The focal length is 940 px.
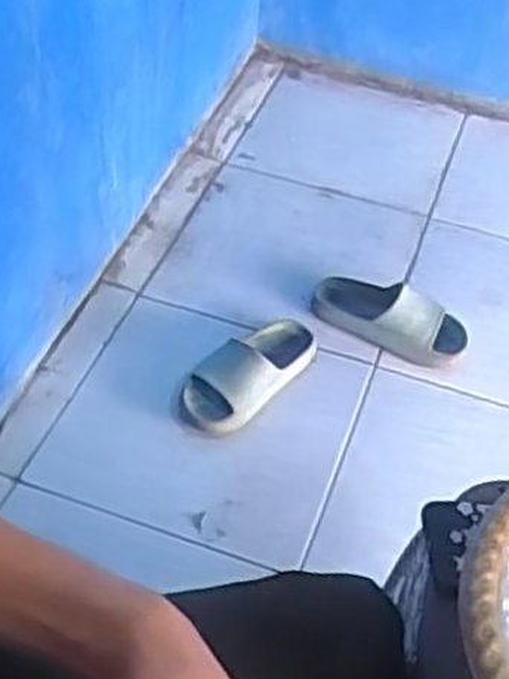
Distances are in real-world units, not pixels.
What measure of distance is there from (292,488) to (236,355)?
214mm

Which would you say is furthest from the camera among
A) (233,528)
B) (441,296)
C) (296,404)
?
(441,296)

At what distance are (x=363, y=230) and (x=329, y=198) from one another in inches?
4.30

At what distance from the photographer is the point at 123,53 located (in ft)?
4.869

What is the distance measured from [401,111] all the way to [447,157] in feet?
0.643

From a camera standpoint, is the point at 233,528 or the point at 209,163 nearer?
the point at 233,528

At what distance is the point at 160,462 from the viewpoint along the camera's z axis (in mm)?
1331

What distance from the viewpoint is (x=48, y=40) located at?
1143mm

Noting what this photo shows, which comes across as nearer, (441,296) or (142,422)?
(142,422)

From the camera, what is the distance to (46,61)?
115.9 centimetres

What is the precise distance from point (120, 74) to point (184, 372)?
0.484 m

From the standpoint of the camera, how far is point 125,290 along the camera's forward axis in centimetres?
153.2

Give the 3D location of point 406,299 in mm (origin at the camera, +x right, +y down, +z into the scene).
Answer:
(243, -63, 1505)

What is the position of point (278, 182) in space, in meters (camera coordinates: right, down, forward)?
(0.045, -0.292, 1.759)

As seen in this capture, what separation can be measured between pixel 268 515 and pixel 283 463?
0.095 metres

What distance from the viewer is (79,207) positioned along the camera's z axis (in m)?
1.446

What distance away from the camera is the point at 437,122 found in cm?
189.5

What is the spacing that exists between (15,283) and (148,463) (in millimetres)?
312

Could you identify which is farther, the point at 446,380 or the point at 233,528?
the point at 446,380

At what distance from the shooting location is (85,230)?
4.880 feet

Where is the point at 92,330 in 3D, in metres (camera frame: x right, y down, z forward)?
(-0.258, -0.014, 1.485)

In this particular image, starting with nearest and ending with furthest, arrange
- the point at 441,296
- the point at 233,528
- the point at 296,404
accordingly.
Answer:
1. the point at 233,528
2. the point at 296,404
3. the point at 441,296

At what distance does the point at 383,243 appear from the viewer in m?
1.631
